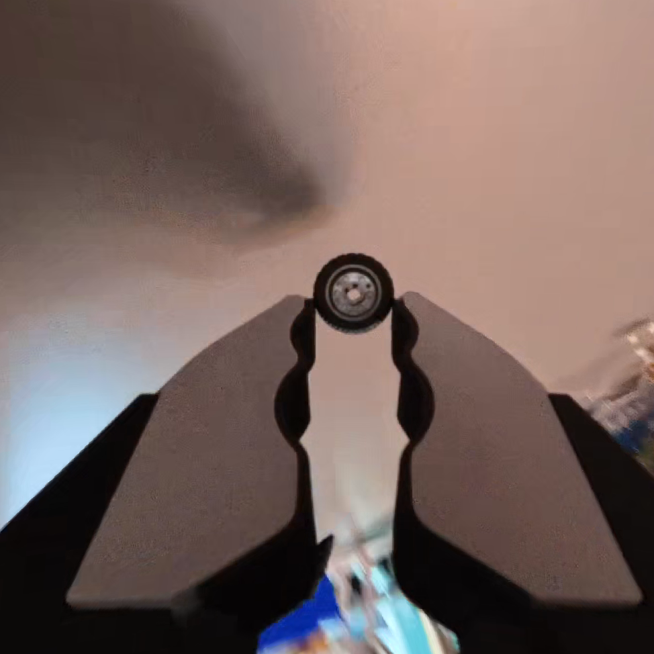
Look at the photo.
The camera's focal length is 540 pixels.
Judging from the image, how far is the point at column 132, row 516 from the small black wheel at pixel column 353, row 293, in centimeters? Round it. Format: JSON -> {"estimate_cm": 8}
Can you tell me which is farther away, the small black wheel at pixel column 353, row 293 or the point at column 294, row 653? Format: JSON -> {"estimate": "point at column 294, row 653"}
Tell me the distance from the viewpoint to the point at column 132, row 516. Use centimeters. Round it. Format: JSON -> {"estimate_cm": 7}
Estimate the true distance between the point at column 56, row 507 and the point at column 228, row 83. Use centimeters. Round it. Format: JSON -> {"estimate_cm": 8}
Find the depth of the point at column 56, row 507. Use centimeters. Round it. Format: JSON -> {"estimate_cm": 8}
